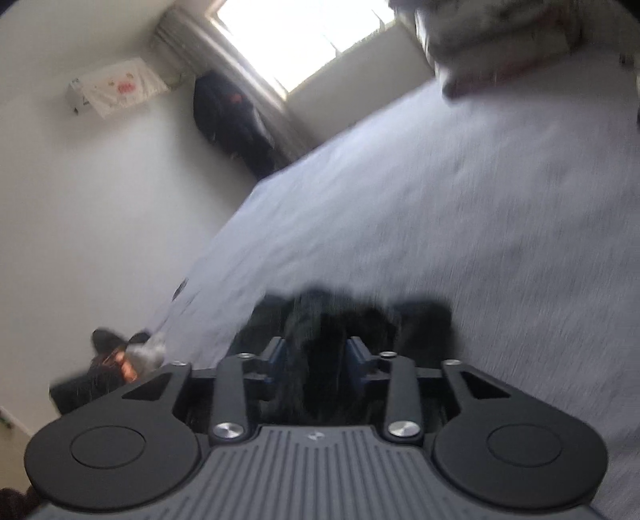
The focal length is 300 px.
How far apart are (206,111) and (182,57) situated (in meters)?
0.784

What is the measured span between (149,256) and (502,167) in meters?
2.070

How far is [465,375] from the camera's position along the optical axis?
0.249 feet

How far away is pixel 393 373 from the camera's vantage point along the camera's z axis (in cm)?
8.2

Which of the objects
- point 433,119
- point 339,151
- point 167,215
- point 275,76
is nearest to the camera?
point 433,119

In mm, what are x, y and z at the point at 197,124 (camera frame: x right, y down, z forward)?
(-1085, -1326, 2318)

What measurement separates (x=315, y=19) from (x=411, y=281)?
2.623m

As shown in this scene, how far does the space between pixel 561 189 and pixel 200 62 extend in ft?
9.918

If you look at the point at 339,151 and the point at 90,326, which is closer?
the point at 339,151

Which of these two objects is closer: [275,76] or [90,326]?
[90,326]

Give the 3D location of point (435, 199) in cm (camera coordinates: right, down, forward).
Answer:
(17.6, -10.5, 41.0)

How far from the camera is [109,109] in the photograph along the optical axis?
1.590m

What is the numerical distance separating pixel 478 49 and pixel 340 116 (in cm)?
196.0

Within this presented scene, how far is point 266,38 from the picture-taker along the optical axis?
205.4cm

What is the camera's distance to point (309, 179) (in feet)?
3.653

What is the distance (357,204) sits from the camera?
0.606 metres

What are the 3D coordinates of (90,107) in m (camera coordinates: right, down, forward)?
(-1.755, -1.265, 1.535)

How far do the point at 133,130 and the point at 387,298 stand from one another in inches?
97.14

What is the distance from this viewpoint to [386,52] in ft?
5.992

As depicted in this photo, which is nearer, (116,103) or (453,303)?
(453,303)

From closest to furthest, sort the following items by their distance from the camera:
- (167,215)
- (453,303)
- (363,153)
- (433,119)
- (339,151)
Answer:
(453,303) → (433,119) → (363,153) → (339,151) → (167,215)

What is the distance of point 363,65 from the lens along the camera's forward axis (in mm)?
1965

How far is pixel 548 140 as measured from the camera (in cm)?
30.0
